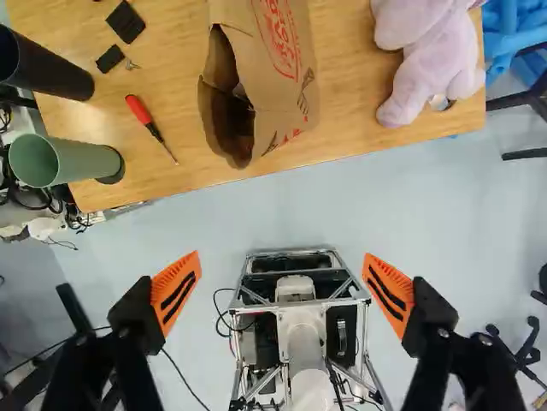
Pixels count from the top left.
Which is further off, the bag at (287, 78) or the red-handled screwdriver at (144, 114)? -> The red-handled screwdriver.
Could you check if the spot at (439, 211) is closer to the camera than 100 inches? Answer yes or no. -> Yes.
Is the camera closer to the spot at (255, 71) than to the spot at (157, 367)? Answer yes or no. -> Yes.
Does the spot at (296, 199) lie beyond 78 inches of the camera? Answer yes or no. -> No.
